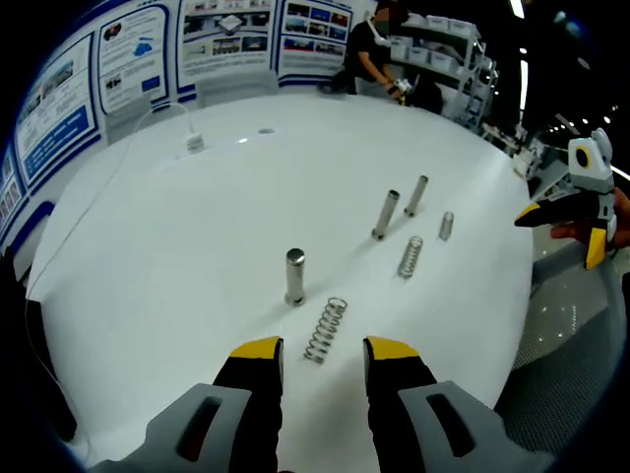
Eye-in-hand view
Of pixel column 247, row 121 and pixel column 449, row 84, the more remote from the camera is pixel column 449, row 84.
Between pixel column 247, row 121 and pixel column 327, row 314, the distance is 55.4 centimetres.
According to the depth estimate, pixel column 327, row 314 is 16.2 centimetres from the camera.
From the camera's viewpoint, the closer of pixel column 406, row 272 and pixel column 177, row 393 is pixel column 177, row 393.
